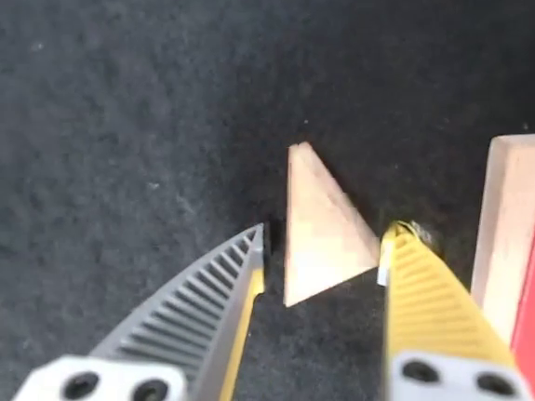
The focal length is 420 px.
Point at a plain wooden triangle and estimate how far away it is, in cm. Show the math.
Position in the image: (314, 230)
Opposite edges: (286, 223), (368, 226)
Size in the image = sqrt((368 - 286)^2 + (226 - 223)^2) = 82 px
Physical size ≈ 2.2 cm
Distance from the camera = focal length * physical size / size in the image = 420 * 2.2 / 82 = 11.3 cm
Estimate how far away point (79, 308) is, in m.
0.12
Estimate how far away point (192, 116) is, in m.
0.10
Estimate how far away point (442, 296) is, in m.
0.09
